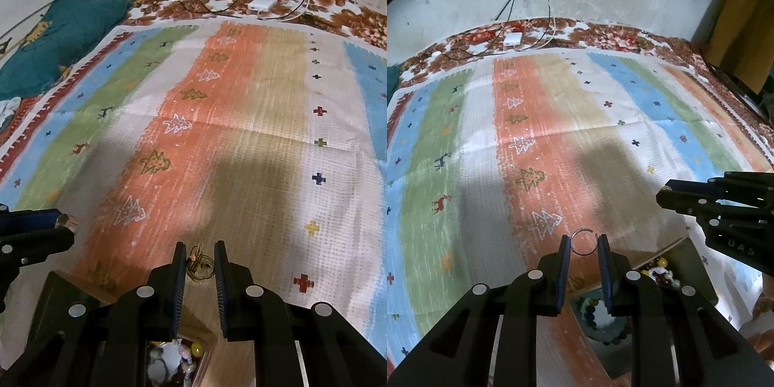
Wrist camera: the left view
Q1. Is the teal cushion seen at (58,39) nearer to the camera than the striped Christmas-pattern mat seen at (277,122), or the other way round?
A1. the striped Christmas-pattern mat

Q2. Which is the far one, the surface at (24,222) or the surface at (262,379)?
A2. the surface at (24,222)

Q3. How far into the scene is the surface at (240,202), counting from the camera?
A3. around 22.3 cm

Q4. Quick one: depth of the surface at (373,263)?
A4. around 15.8 cm

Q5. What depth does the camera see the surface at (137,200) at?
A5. around 24.6 cm

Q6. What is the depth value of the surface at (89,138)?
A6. around 31.9 cm

